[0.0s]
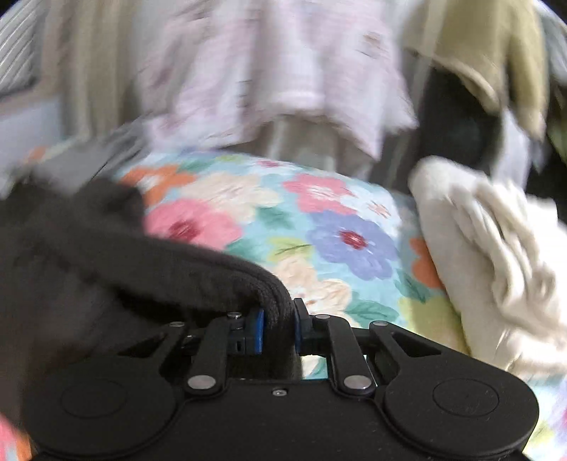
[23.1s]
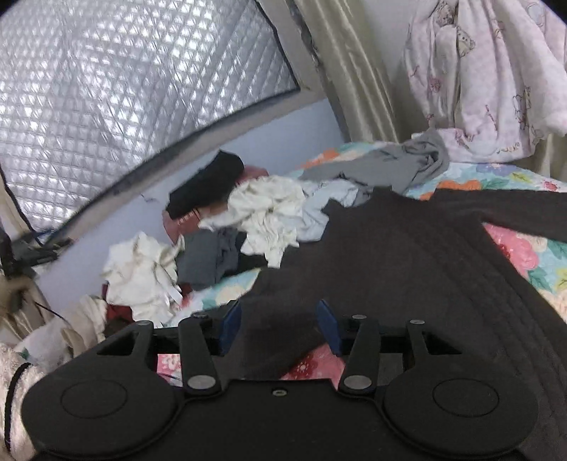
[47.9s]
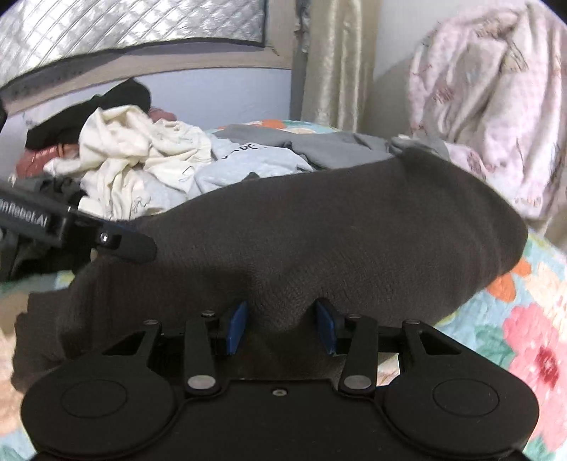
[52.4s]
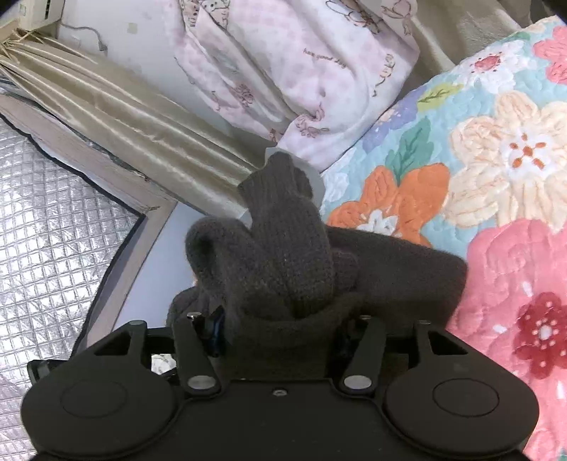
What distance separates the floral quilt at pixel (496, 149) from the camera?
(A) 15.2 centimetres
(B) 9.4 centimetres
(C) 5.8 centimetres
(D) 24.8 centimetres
A

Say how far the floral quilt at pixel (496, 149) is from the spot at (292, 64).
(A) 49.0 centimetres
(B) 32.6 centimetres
B

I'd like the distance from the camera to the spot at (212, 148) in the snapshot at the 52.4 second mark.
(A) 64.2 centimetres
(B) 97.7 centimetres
B

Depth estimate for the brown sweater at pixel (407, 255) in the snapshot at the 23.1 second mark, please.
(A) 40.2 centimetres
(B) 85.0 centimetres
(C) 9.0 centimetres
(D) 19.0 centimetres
A

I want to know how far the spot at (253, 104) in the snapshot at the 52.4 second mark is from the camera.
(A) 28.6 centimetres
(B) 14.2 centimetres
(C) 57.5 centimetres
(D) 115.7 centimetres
C

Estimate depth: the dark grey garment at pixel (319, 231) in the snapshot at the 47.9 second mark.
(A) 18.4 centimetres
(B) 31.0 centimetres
A

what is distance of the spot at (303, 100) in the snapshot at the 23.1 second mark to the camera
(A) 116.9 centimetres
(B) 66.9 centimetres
A

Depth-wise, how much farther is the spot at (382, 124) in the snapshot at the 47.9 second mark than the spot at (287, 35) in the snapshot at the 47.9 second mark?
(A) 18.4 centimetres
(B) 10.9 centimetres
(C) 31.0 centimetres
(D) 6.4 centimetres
A

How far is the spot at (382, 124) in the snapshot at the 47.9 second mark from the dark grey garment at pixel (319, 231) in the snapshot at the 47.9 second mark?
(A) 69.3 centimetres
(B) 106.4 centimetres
B

